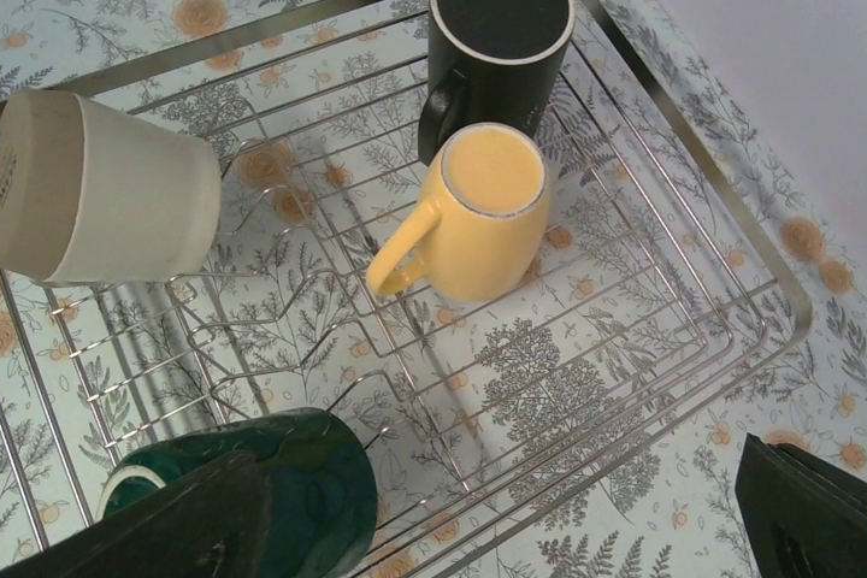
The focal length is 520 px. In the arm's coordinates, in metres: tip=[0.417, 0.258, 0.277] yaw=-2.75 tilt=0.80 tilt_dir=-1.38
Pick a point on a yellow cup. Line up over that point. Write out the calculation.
Yellow cup: pixel (470, 234)
Spot straight below the gripper: (442, 474)
Error right in the picture: about 0.004 m
Error up in the picture: about 0.117 m
Picture right, in the arm's axes = (cos(yaw), sin(yaw)) = (cos(-2.75), sin(-2.75)) = (-0.924, -0.382)
Picture up, in the arm's axes = (-sin(yaw), cos(yaw)) = (0.382, -0.924)
Move = error right * picture right + error up * picture up = 0.004 * (-0.924, -0.382) + 0.117 * (0.382, -0.924) = (0.041, -0.110) m
Target = tip + move = (0.417, 0.258) + (0.041, -0.110) = (0.458, 0.148) m
Length of the move = sqrt(0.041^2 + (-0.110)^2) = 0.117 m
Lined up to begin with (within 0.02 m)? 0.117 >= 0.02, so no
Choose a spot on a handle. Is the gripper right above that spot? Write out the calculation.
Handle: pixel (446, 101)
Spot straight below the gripper: (442, 474)
Error right in the picture: about -0.011 m
Error up in the picture: about 0.199 m
Picture right, in the arm's axes = (cos(yaw), sin(yaw)) = (cos(-2.75), sin(-2.75)) = (-0.924, -0.382)
Picture up, in the arm's axes = (-sin(yaw), cos(yaw)) = (0.382, -0.924)
Move = error right * picture right + error up * picture up = -0.011 * (-0.924, -0.382) + 0.199 * (0.382, -0.924) = (0.086, -0.180) m
Target = tip + move = (0.417, 0.258) + (0.086, -0.180) = (0.503, 0.078) m
Length of the move = sqrt(0.086^2 + (-0.180)^2) = 0.199 m
Lined up (within 0.02 m)? 0.199 >= 0.02, so no
